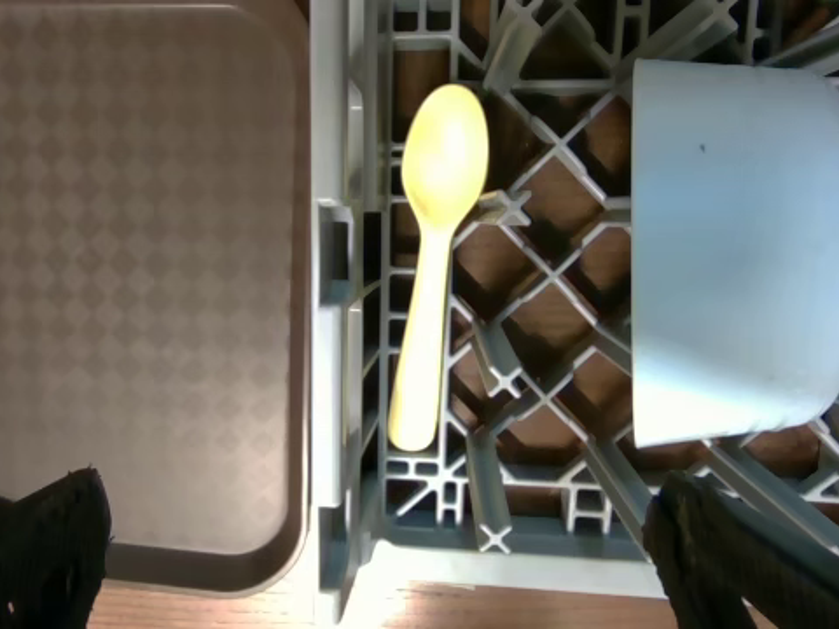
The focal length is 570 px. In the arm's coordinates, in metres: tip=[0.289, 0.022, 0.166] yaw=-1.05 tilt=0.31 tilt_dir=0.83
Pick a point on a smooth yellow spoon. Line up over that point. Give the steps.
Smooth yellow spoon: pixel (444, 147)
Going straight down, the gripper lands at: (408, 348)
Offset right in the picture: about 0.014 m
Offset up in the picture: about 0.081 m
Picture right, in the arm's axes = (cos(yaw), sin(yaw)) = (cos(-1.05), sin(-1.05)) = (0.498, -0.867)
Picture up, in the arm's axes = (-sin(yaw), cos(yaw)) = (0.867, 0.498)
Move = offset right * picture right + offset up * picture up = 0.014 * (0.498, -0.867) + 0.081 * (0.867, 0.498) = (0.077, 0.028) m
Target = tip + move = (0.289, 0.022) + (0.077, 0.028) = (0.366, 0.050) m
Length of the move = sqrt(0.077^2 + 0.028^2) = 0.082 m
Lined up to begin with (within 0.02 m)? 0.082 >= 0.02, so no
